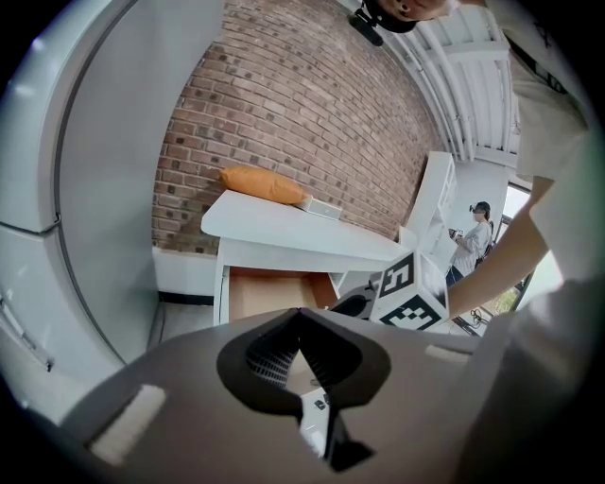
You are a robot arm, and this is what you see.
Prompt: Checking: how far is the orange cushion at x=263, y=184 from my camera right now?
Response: It's roughly 22.0 inches from the lens.

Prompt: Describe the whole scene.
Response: A black gripper points toward a white cabinet with an open drawer and an orange item on top. A brick wall stands behind it, with a pale grey appliance-like unit on the left. On the right, someone's arm is close to a cube with black-and-white markers, and another person stands in the background.

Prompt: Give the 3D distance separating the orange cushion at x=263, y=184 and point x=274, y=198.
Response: It's about 3.1 inches.

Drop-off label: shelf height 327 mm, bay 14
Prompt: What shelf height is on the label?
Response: 327 mm

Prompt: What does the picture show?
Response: A fisheye view from a gripper facing a white cabinet with an open drawer, in front of a brick wall.

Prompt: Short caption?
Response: Gripper near an open drawer

